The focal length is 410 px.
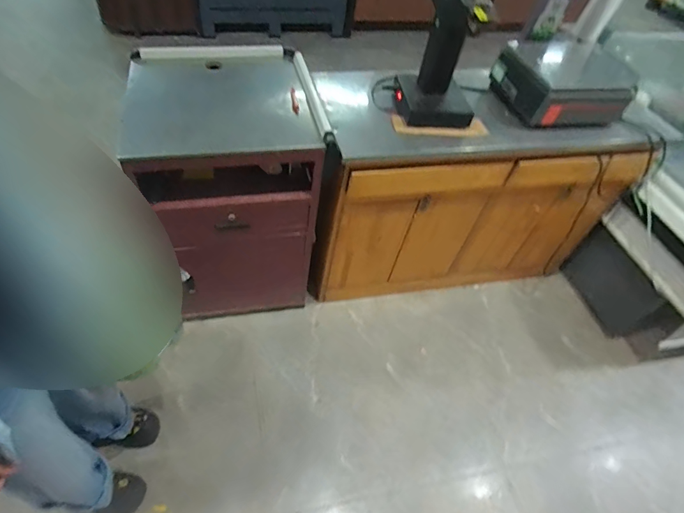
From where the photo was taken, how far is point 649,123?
1.58 metres

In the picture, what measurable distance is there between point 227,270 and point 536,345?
137.0 centimetres

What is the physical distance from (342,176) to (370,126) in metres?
0.21

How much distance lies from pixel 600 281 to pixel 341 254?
1208 mm

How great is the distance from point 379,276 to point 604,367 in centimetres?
103.4

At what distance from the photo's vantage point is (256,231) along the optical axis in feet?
4.69

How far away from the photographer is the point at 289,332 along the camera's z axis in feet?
5.69

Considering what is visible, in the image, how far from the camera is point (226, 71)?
1492 mm

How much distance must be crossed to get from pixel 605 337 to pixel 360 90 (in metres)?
1.51

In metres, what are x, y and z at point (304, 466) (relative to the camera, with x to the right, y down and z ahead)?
(-0.134, 0.726, 1.427)

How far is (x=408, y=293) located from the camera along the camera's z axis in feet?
6.29

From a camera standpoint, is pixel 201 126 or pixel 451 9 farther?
pixel 201 126

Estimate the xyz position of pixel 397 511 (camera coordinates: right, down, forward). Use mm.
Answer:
(175, 824, 1361)

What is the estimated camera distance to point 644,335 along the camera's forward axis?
1887 millimetres

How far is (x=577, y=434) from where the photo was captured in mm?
1666

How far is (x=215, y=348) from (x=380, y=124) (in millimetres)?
1057

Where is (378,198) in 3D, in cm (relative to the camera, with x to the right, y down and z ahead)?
(12.0, -19.9, 144.6)

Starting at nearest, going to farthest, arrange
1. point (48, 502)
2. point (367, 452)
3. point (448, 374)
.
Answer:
point (48, 502), point (367, 452), point (448, 374)

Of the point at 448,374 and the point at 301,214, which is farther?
the point at 448,374

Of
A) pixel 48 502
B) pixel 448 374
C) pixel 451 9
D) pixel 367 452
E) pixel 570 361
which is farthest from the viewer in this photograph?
pixel 570 361

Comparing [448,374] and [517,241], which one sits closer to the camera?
[448,374]

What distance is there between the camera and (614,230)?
1862 mm

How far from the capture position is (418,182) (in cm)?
142.7
